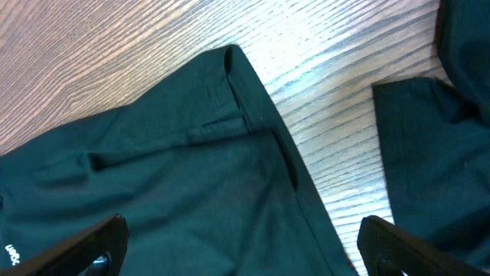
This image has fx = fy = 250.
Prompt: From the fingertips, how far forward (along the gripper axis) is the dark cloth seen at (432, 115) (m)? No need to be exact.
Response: Roughly 0.11 m.

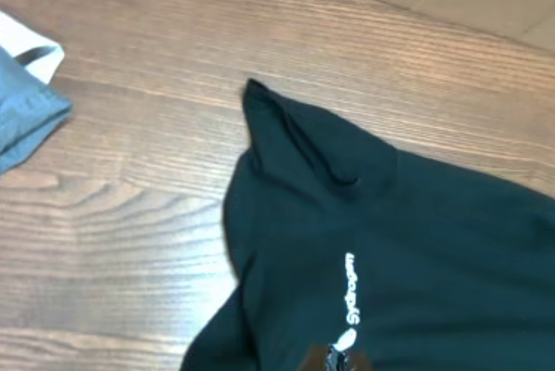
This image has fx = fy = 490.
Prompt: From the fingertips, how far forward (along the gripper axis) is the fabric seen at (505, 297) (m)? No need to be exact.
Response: Roughly 0.33 m.

